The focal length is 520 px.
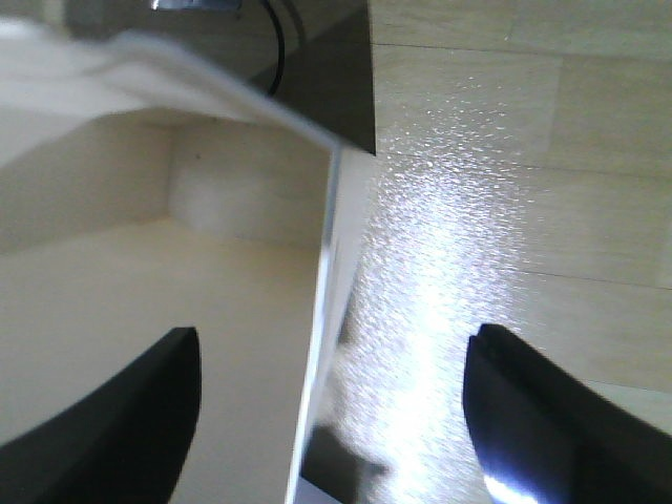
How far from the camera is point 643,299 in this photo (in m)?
0.645

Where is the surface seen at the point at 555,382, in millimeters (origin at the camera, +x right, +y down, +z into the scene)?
(38, 26, 90)

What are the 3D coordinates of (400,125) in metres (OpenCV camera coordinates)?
(0.083, -0.138, 0.657)

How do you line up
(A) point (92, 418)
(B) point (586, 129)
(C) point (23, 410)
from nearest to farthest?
(A) point (92, 418) < (C) point (23, 410) < (B) point (586, 129)

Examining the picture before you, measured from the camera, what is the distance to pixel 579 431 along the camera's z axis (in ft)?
0.245

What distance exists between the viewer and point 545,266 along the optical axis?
653 mm

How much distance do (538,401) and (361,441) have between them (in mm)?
677

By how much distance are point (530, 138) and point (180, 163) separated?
1.470 feet

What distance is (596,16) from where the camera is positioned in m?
0.621

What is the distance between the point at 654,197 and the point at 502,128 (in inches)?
7.86

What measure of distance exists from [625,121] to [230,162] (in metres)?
0.488

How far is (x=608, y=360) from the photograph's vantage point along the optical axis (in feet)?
2.153

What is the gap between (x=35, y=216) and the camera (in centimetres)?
43.6

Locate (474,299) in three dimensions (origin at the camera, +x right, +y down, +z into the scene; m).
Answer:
(0.179, 0.084, 0.670)

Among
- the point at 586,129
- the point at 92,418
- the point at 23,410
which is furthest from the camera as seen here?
the point at 586,129

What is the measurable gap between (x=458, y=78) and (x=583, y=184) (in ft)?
0.658

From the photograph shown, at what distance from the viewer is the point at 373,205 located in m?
0.669

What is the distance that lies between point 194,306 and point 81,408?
15.56 inches

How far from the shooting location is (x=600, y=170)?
0.636 metres

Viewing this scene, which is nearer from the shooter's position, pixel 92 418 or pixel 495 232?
pixel 92 418

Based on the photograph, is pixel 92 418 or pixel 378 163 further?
pixel 378 163

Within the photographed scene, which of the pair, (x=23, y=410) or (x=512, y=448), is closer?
(x=512, y=448)

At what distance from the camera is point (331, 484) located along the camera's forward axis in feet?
2.416
